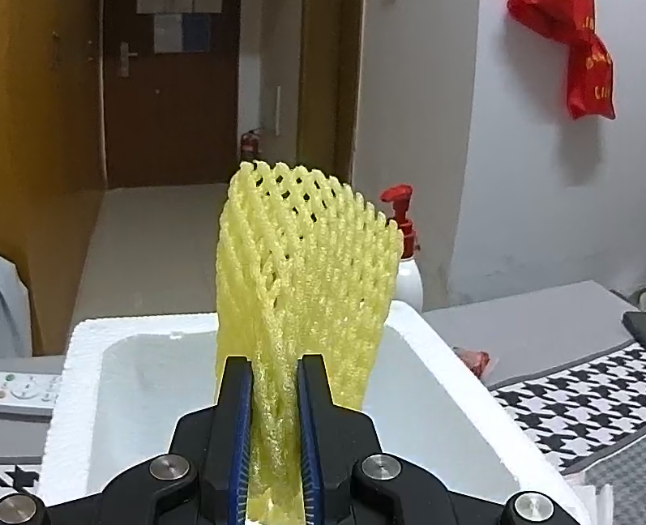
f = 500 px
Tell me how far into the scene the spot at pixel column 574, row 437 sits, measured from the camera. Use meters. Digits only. 0.396
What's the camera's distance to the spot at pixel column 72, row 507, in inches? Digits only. 2.7
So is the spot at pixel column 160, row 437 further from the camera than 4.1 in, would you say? yes
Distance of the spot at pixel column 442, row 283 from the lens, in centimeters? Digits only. 162.1
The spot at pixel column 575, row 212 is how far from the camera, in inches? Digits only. 65.7
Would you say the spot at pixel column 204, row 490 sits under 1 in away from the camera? no
